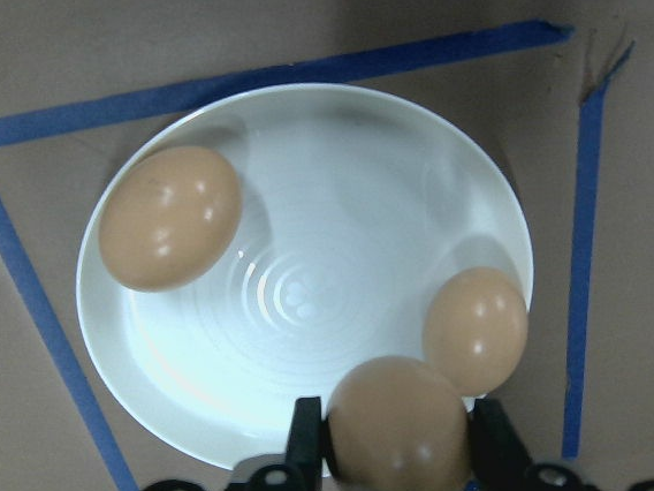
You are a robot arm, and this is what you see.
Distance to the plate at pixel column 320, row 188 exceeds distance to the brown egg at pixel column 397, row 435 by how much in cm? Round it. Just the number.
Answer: 9
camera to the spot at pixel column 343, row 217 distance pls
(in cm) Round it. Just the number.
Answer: 22
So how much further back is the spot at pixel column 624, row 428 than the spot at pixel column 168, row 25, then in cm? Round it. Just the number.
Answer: 10
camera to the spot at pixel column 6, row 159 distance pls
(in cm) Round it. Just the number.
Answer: 20
